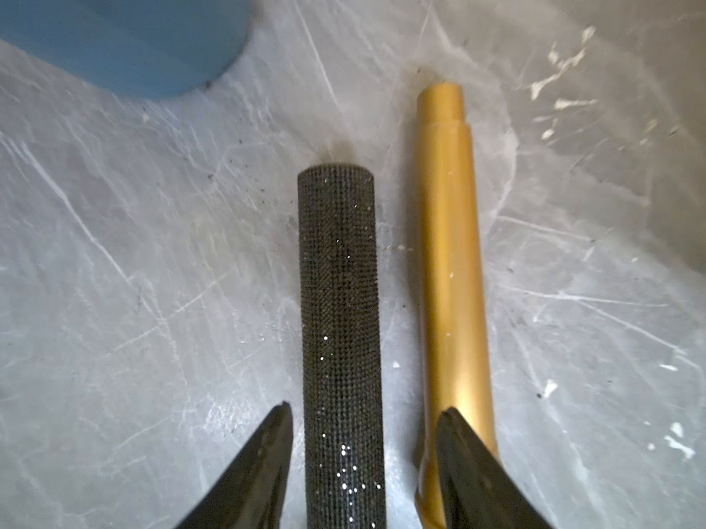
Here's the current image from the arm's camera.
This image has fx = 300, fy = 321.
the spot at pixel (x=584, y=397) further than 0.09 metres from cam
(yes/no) Yes.
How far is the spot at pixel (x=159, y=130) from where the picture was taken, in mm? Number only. 161
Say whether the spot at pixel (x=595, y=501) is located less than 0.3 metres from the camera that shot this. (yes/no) Yes.
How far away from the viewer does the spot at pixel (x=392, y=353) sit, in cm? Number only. 17.5
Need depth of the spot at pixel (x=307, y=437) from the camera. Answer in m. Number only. 0.140
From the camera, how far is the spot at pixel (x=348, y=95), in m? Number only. 0.170
